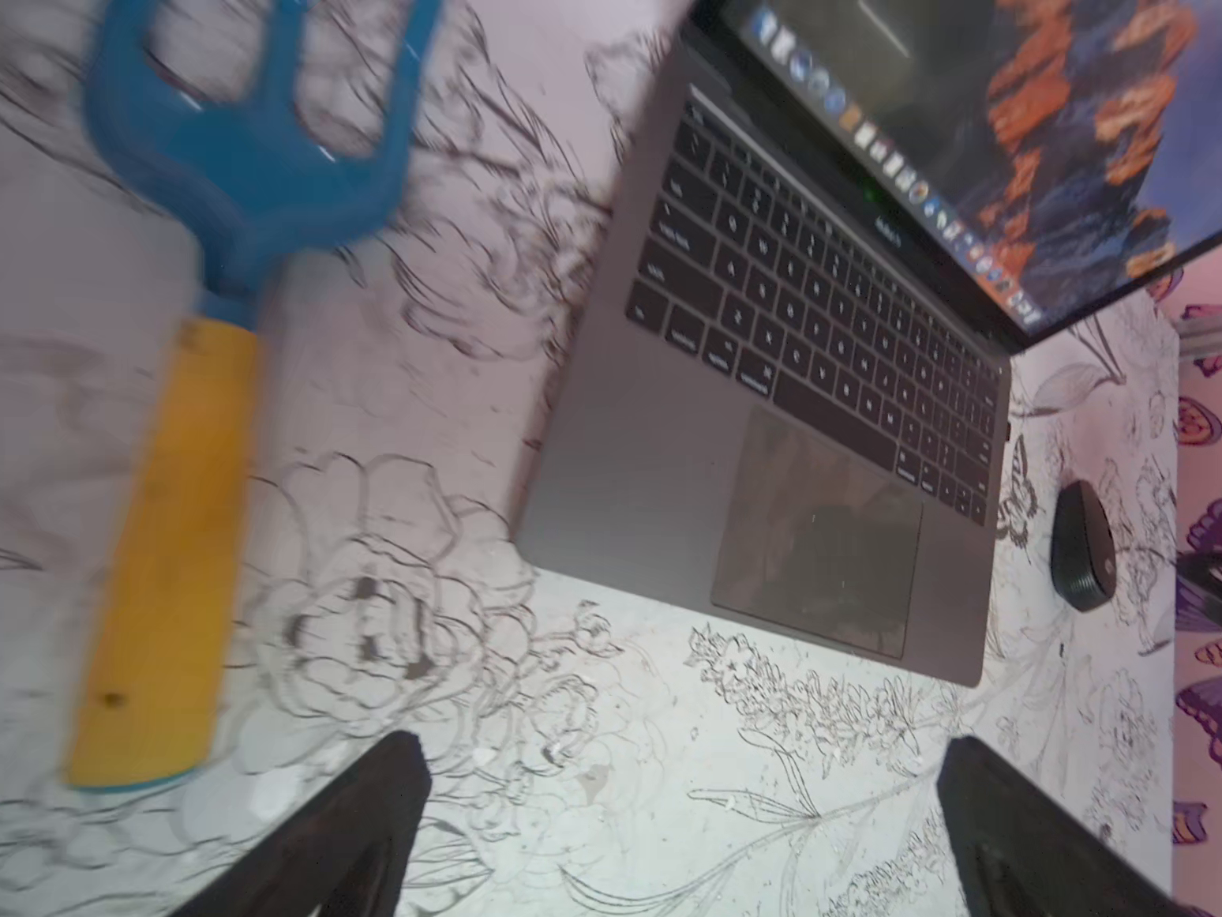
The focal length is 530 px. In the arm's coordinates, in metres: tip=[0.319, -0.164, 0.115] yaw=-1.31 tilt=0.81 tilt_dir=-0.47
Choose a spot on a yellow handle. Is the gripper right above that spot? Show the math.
Yellow handle: pixel (145, 722)
Where the gripper would land: (505, 650)
Error right in the image: about -0.085 m
Error up in the image: about 0.000 m
Image right, in the arm's axes = (cos(yaw), sin(yaw)) = (cos(-1.31), sin(-1.31)) = (0.258, -0.966)
Image up, in the arm's axes = (-sin(yaw), cos(yaw)) = (0.966, 0.258)
Move = error right * image right + error up * image up = -0.085 * (0.258, -0.966) + 0.000 * (0.966, 0.258) = (-0.022, 0.082) m
Target = tip + move = (0.319, -0.164) + (-0.022, 0.082) = (0.297, -0.082) m
Length of the move = sqrt((-0.022)^2 + 0.082^2) = 0.085 m
Lined up (within 0.02 m)? 0.085 >= 0.02, so no
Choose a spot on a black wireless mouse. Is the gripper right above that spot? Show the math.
Black wireless mouse: pixel (1082, 558)
Where the gripper would land: (505, 650)
Error right in the image: about 0.428 m
Error up in the image: about 0.014 m
Image right, in the arm's axes = (cos(yaw), sin(yaw)) = (cos(-1.31), sin(-1.31)) = (0.258, -0.966)
Image up, in the arm's axes = (-sin(yaw), cos(yaw)) = (0.966, 0.258)
Move = error right * image right + error up * image up = 0.428 * (0.258, -0.966) + 0.014 * (0.966, 0.258) = (0.124, -0.410) m
Target = tip + move = (0.319, -0.164) + (0.124, -0.410) = (0.443, -0.574) m
Length of the move = sqrt(0.124^2 + (-0.410)^2) = 0.428 m
Lined up (within 0.02 m)? 0.428 >= 0.02, so no
